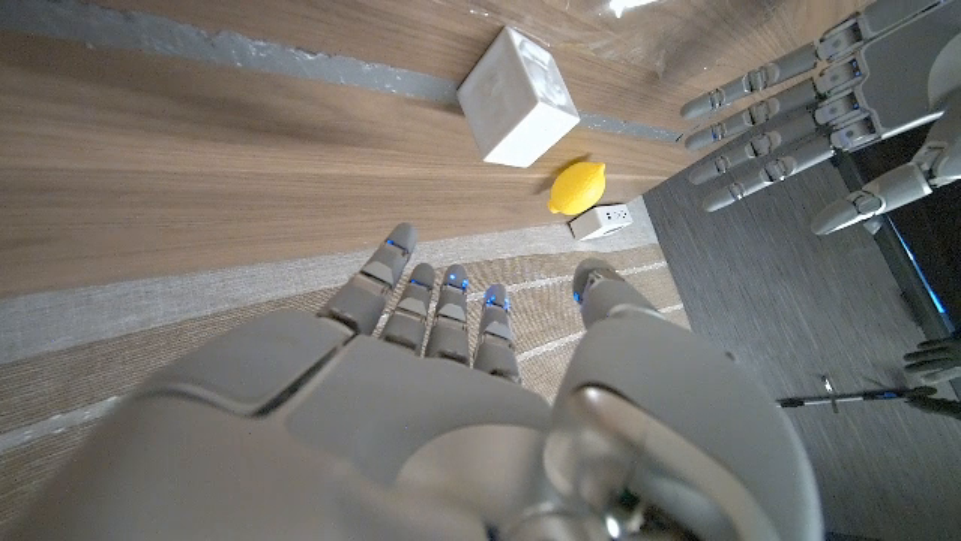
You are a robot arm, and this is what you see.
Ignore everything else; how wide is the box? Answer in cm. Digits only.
6.9

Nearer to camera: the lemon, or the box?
box

